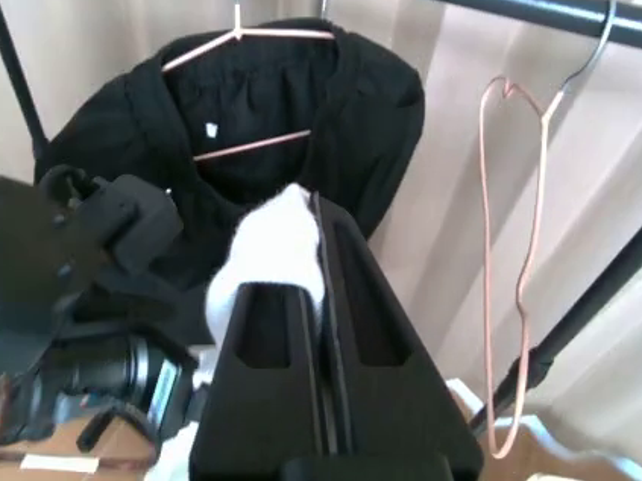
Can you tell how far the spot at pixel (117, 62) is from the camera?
1.088 metres
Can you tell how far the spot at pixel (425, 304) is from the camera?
1.265 metres
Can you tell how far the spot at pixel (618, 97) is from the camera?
0.773 metres
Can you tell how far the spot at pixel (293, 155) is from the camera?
0.594 metres
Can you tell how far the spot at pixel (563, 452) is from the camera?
1.412 metres
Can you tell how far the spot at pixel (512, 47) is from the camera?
0.789 metres
